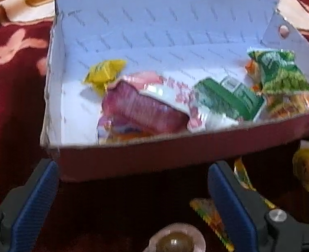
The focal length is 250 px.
[INFO] camera-nearest of the nearby box at (x=183, y=153) and pixel (x=259, y=201): pixel (x=259, y=201)
[INFO] viewer distance to pixel (x=252, y=134): 173 mm
[INFO] pixel (x=3, y=221)/pixel (x=214, y=98) farther from lens: pixel (x=214, y=98)
[INFO] pixel (x=293, y=112) range from camera: 213 mm
[INFO] viewer distance to pixel (x=175, y=173): 194 mm
[INFO] pixel (x=198, y=205) camera range: 185 mm
